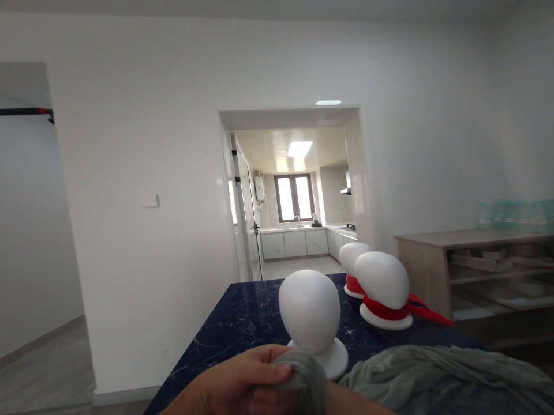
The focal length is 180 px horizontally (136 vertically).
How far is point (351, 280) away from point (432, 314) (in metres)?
0.309

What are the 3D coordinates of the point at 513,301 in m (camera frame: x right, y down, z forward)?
(1.309, 0.692, 0.869)

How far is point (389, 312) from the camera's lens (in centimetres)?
55.3

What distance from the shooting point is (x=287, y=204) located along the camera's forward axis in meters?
4.710

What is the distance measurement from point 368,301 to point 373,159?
3.289ft

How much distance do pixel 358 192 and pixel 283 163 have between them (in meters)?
3.345

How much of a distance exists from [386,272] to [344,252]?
245 millimetres

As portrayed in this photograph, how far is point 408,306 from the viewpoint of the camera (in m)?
0.575

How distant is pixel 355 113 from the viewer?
114.0 centimetres

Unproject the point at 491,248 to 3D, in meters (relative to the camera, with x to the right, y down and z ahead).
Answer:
(1.217, 0.305, 0.918)

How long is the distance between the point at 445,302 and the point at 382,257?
67.5 centimetres

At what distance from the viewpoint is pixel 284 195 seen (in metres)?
4.749

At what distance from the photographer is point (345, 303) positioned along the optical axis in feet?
2.296

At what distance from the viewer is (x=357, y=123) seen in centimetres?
114.5

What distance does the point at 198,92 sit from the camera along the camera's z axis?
3.638ft

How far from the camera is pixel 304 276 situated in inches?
19.35

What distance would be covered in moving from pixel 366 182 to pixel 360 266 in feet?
2.448

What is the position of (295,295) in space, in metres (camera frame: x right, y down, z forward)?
(0.046, 0.287, 0.430)
